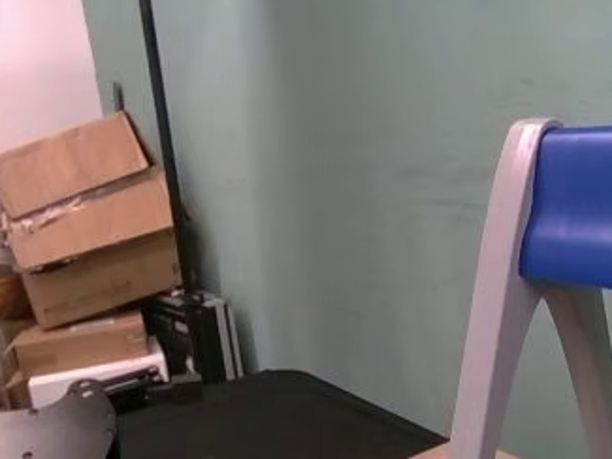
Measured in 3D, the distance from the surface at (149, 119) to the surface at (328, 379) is 1.1 m.
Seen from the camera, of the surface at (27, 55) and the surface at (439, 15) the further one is the surface at (27, 55).
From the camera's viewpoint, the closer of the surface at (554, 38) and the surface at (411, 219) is the surface at (554, 38).
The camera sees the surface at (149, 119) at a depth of 2.2 m.
